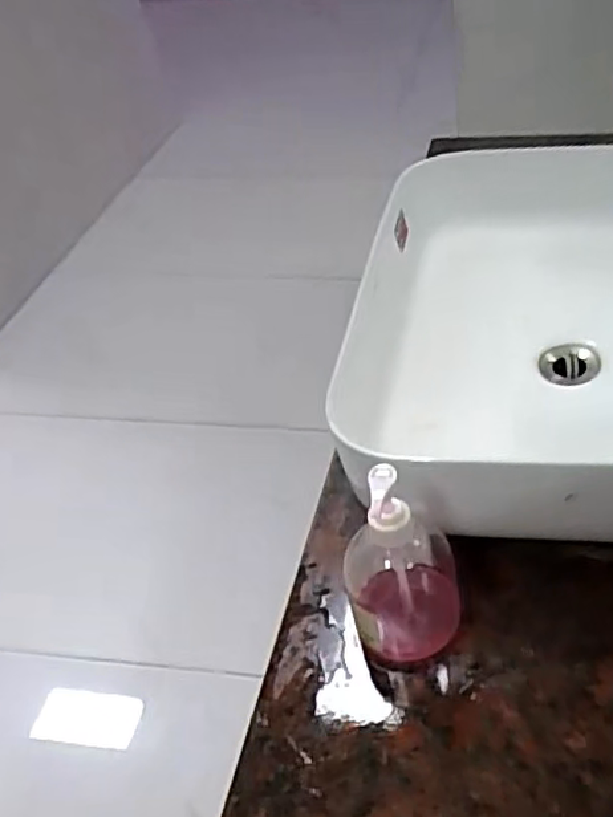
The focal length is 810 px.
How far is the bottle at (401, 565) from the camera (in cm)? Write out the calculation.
Edges: (371, 467), (423, 660)
True span ≈ 14.9 cm
Apparent span = √((423 - 371)² + (660 - 467)²) = 200 px
Distance = focal length · true span / apparent span = 810 · 14.9 / 200 = 60.3 cm
